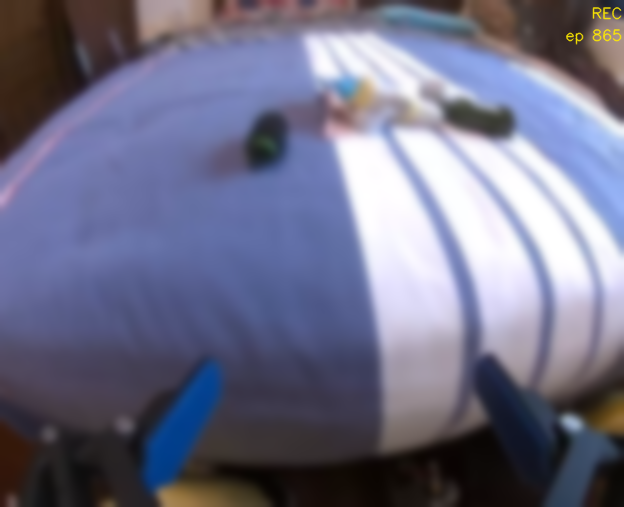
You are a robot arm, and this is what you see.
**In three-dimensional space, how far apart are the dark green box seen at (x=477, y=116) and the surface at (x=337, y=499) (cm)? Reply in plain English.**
approx 60.1 centimetres

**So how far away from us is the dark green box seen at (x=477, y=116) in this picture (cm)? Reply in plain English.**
24.5 centimetres.

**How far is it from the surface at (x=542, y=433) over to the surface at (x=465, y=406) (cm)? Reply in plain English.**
10.8 centimetres or so.

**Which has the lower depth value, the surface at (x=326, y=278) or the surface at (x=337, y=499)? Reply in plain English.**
I'd say the surface at (x=326, y=278).

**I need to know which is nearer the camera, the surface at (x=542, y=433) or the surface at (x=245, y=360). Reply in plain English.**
Going with the surface at (x=542, y=433).

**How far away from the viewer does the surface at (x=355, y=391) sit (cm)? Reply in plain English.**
It's about 13.5 centimetres away.

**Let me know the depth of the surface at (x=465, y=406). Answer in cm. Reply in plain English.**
Roughly 14.4 centimetres.

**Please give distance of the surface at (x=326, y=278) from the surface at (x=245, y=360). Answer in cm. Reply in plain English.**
I'd say 5.3 centimetres.

